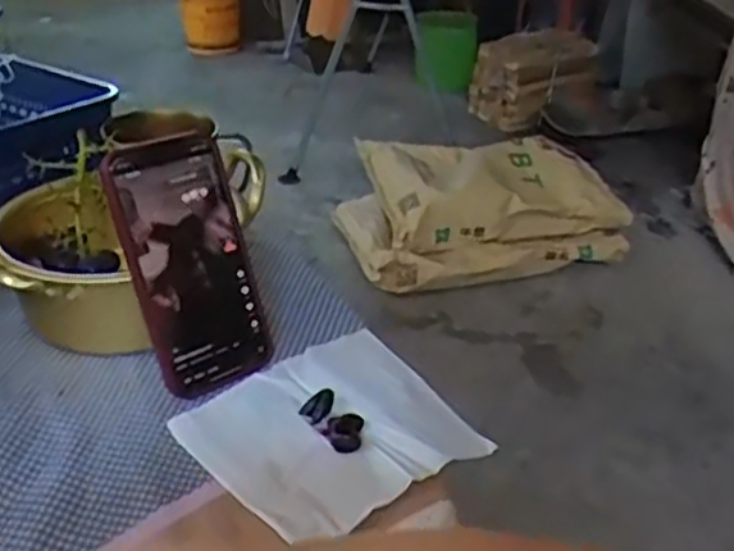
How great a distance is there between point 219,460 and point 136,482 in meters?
0.050

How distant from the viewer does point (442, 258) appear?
2204mm

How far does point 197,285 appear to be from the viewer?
52.5 cm

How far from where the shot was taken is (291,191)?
2856 mm

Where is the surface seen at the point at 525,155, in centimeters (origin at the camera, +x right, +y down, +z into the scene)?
(48.3, -36.4, 244.0)

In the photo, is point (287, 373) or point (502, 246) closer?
point (287, 373)

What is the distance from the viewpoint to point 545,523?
1592mm

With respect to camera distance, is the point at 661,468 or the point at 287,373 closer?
the point at 287,373

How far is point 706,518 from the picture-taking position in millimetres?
1573

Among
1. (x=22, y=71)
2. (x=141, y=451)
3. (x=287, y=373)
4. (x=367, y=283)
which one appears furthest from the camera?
(x=367, y=283)

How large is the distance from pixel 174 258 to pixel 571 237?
1995mm

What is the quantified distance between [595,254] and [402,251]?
0.586 meters

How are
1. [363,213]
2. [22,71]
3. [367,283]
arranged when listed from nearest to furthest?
[22,71] → [367,283] → [363,213]

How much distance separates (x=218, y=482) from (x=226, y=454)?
2.0 cm

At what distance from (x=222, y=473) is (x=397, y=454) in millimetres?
102

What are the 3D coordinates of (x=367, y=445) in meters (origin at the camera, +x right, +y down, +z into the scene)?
(0.000, 0.102, 0.484)

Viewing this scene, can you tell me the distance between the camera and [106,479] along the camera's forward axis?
0.476 meters

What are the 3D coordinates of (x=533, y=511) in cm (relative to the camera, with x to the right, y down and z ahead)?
(32.8, 46.5, 157.8)

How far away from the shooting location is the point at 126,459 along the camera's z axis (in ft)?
1.602

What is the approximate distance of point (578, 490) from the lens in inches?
63.67

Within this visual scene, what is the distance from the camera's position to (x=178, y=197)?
0.518 metres

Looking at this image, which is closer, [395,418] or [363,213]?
[395,418]

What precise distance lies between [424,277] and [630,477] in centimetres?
78.5
